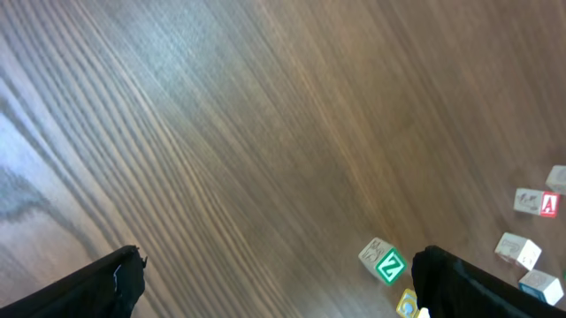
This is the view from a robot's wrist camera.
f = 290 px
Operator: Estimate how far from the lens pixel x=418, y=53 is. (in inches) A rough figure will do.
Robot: About 12in
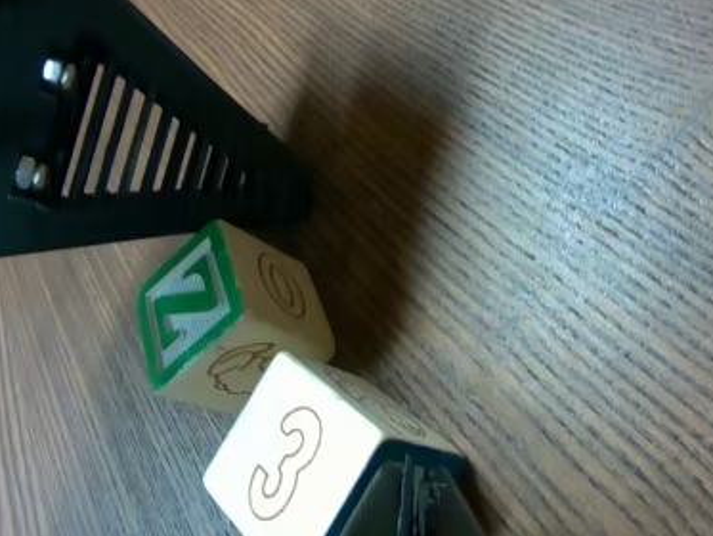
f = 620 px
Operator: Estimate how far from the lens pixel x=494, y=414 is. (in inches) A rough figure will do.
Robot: About 5in
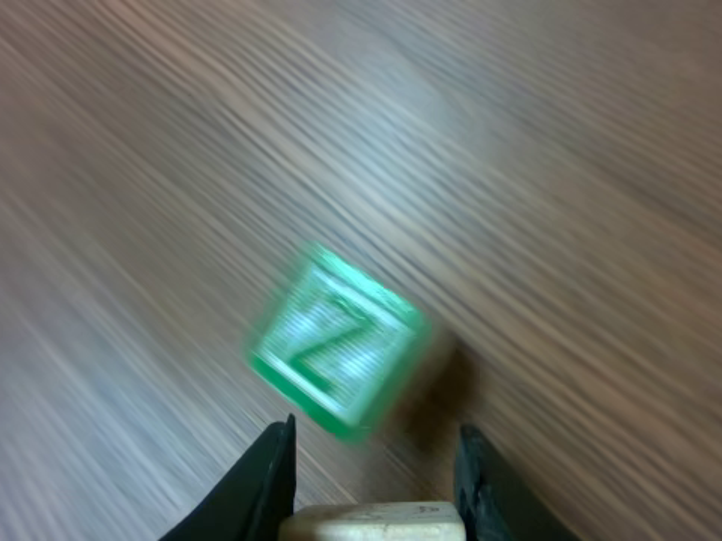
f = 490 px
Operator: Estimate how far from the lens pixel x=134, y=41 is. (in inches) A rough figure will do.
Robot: About 7in
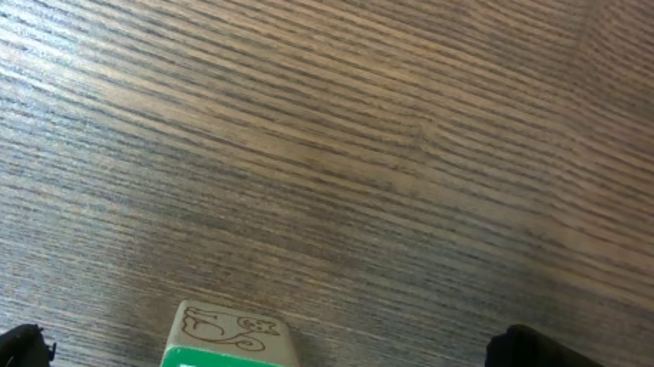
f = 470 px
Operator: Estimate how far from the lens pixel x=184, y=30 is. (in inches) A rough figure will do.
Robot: About 5in
